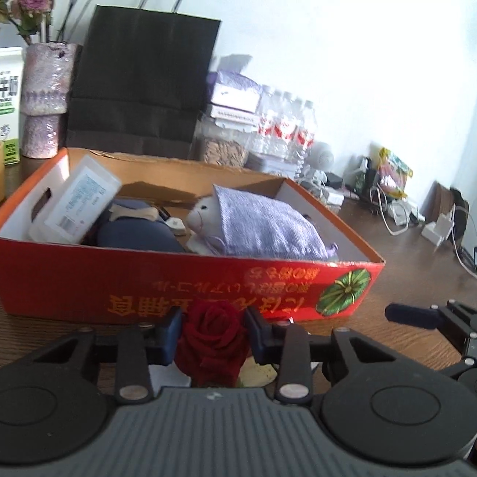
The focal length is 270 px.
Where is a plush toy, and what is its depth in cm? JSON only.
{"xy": [233, 222], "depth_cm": 24.3}
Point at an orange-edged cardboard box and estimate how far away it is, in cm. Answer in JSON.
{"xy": [42, 280], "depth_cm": 15.0}
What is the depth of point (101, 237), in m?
0.208
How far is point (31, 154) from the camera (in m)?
0.446
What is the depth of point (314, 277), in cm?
20.3
